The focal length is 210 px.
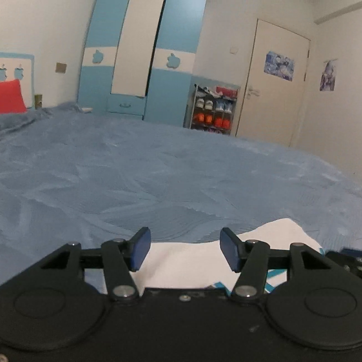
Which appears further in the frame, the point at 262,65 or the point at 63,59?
the point at 262,65

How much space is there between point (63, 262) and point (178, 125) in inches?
77.86

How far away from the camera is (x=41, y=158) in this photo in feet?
1.47

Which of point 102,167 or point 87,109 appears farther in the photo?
point 87,109

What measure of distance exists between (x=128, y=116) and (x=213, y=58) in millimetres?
1247

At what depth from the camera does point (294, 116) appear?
2.40 meters

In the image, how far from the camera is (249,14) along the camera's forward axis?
1.91 metres

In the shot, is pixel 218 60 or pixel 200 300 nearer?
pixel 200 300

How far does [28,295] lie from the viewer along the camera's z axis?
0.05 m

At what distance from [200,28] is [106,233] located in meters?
2.05

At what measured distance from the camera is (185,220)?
1.036 ft

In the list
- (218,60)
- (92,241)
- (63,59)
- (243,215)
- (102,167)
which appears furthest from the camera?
(218,60)

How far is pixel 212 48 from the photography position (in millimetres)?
2112

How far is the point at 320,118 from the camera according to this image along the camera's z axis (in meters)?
1.96

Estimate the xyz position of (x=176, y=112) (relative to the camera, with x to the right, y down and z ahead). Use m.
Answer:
(-0.050, -0.655, 1.909)

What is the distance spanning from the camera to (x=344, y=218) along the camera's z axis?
37.6cm

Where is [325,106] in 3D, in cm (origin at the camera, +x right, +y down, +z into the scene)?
(166.1, -87.5, 186.2)

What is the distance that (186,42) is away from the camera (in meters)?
1.65

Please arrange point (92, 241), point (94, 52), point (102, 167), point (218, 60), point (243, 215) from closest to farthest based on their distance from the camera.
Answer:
point (92, 241), point (243, 215), point (102, 167), point (94, 52), point (218, 60)

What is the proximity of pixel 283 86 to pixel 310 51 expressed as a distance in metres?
0.76

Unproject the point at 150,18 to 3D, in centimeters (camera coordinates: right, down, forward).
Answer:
(-31.4, -155.9, 152.2)

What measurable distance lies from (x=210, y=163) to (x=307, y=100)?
2478mm

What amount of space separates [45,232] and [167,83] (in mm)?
1853
